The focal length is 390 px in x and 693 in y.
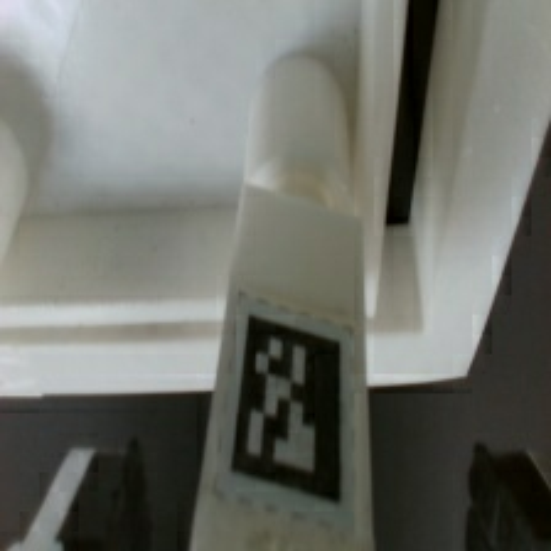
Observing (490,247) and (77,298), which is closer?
(490,247)

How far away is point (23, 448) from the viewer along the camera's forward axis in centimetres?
25.3

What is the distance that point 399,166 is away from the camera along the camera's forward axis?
13.9cm

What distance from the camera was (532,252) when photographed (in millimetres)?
156

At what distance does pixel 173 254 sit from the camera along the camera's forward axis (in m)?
0.14

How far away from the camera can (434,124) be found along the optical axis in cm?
11.6

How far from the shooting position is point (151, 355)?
0.14m

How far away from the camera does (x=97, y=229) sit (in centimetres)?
14.5

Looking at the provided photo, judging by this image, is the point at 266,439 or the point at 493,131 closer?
the point at 266,439

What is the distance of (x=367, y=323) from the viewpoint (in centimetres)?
13.5

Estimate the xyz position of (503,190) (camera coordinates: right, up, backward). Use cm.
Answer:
(6.0, 1.2, -10.4)

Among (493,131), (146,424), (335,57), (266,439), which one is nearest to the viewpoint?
(266,439)

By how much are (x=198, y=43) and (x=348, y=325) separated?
0.07 metres

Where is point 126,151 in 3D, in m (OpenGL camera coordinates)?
(-0.053, 0.023, -0.136)

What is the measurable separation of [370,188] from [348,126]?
17 millimetres

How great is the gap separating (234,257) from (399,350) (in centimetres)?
7.4

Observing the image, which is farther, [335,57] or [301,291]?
[335,57]

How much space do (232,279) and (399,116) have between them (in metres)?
0.07

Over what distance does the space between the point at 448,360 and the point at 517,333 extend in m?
0.06

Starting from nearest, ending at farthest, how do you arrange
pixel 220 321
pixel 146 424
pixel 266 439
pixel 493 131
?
pixel 266 439
pixel 493 131
pixel 220 321
pixel 146 424

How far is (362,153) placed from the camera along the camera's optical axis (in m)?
0.12

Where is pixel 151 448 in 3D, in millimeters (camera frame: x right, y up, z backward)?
(-81, -63, -245)

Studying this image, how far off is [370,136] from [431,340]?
0.05m
